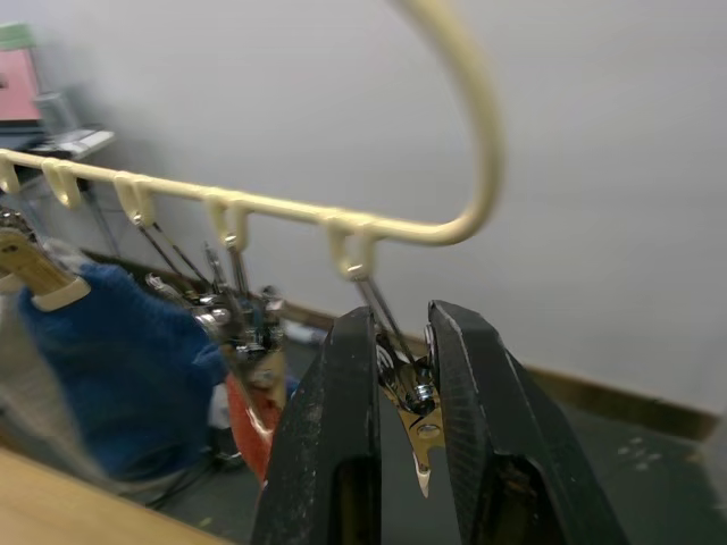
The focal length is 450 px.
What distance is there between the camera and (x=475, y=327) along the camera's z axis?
0.275ft

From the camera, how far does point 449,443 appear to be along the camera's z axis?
2.99 inches

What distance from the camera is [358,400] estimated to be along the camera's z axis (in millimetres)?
67

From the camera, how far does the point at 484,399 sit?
6.7 cm
